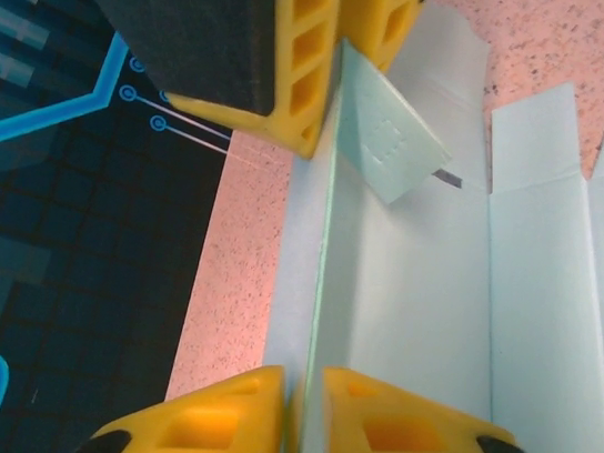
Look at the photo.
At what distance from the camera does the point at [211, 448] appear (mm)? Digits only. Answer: 72
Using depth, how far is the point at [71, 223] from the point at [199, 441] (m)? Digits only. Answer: 0.400
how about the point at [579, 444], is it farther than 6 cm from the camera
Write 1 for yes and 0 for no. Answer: 1
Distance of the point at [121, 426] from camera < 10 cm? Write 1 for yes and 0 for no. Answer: 1
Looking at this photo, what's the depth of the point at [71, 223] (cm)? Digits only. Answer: 41.3
